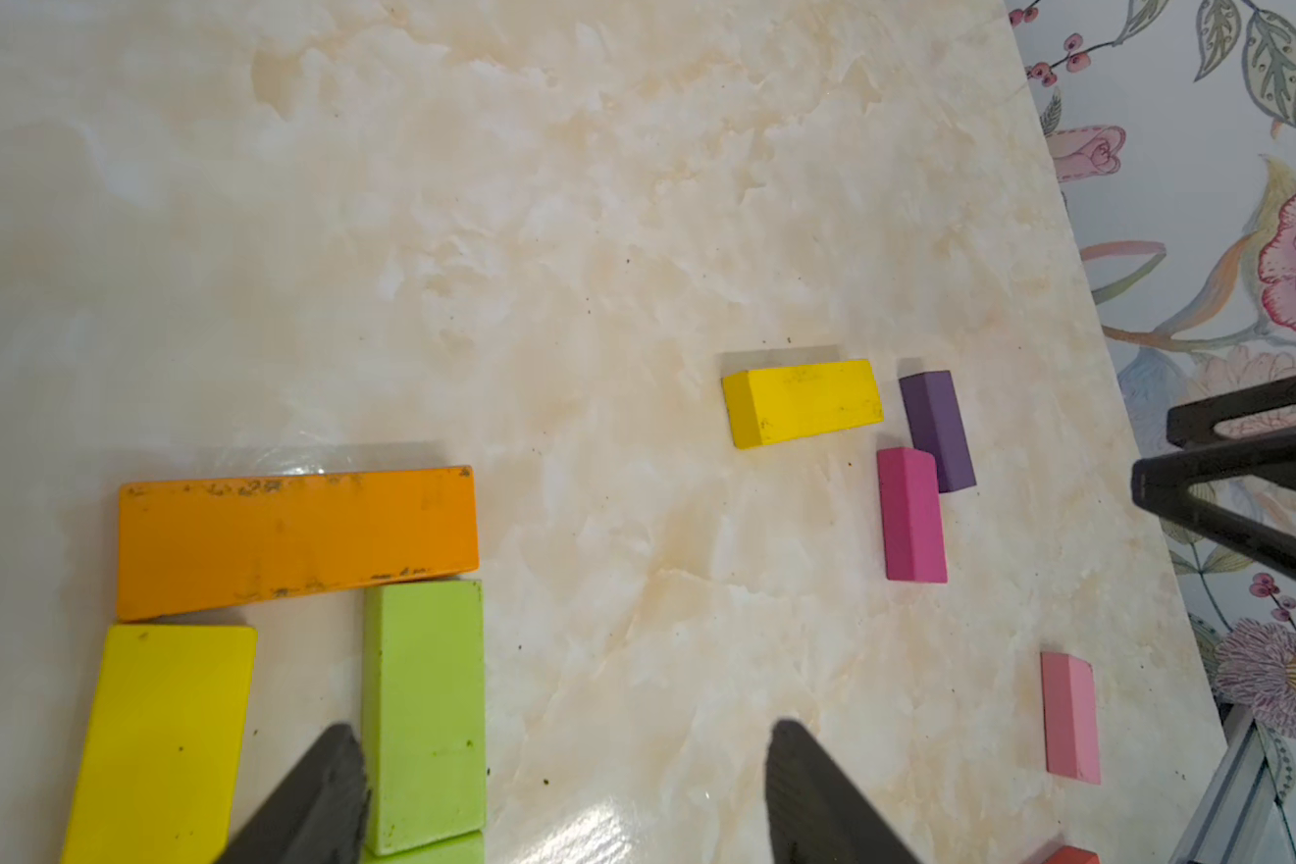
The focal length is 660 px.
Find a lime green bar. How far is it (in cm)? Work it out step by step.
Position in the image: (424, 651)
Edge pixels: (364, 718), (484, 715)
Span in the image = √((484 - 364)² + (718 - 715)²) = 120 px
Physical span ≈ 3.1 cm
Distance = focal length × physical span / span in the image = 660 × 3.1 / 120 = 17.1 cm
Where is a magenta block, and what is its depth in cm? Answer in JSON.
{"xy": [907, 471], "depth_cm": 32.1}
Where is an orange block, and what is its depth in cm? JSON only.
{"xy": [234, 540], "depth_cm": 15.6}
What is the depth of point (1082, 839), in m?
0.37
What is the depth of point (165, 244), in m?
0.17
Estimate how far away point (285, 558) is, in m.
0.16
